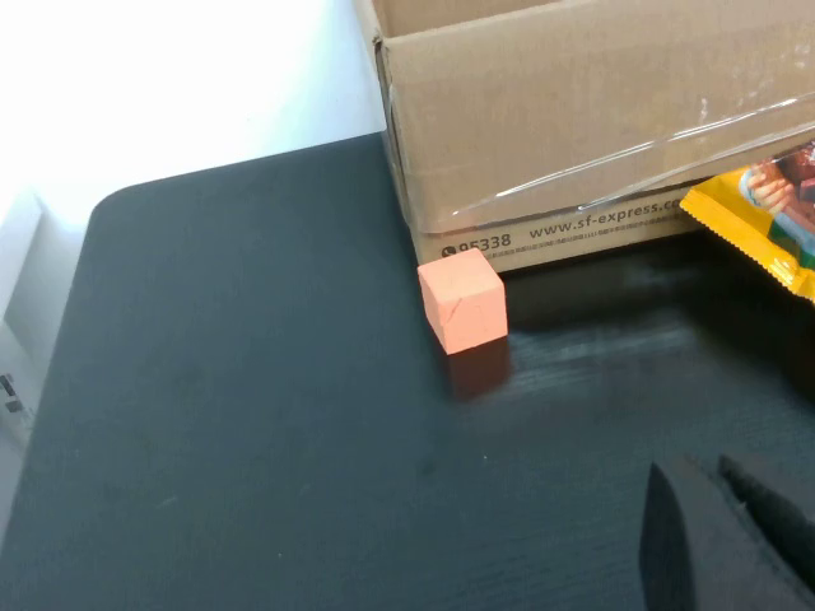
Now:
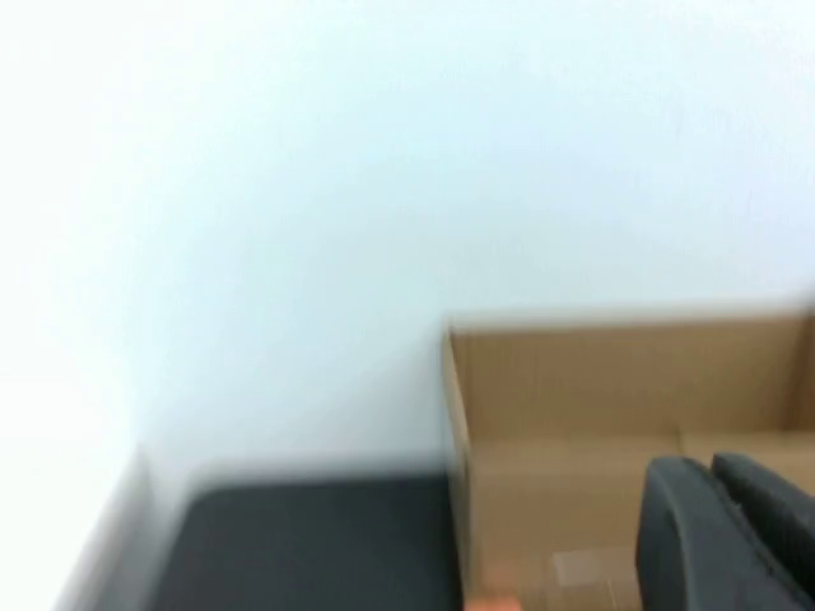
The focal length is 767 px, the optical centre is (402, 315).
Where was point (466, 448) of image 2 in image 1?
[376, 29]
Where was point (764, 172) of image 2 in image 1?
out of view
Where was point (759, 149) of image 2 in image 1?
out of view
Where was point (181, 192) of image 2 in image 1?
out of view
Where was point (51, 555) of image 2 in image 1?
out of view
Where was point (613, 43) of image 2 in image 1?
out of view
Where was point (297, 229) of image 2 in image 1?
out of view
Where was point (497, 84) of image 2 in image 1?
out of view
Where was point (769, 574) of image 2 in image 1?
on the gripper
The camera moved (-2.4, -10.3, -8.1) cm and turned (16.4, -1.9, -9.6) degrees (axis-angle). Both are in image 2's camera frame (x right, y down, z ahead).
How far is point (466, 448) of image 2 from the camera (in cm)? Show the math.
In image 1: (376, 29)
Lens distortion: small
Without the rotation = (376, 29) rotated by (-16.4, 1.9, 9.6) degrees = (430, 261)
Parallax in y = 261 - 448 = -187 px
Pixels from centre = 261 - 315 = -54 px
Depth = (focal length * move down - pixels from centre * move ahead) / parallax = (767 * (-10.3) - (-54) * (-8.1)) / (-187) = (-7900.1 - 437.4) / (-187) = -8337.5 / (-187) = 44.6 cm
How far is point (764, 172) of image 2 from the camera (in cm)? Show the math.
In image 1: out of view, so can't triangulate
Estimated depth ≈ 57.4 cm
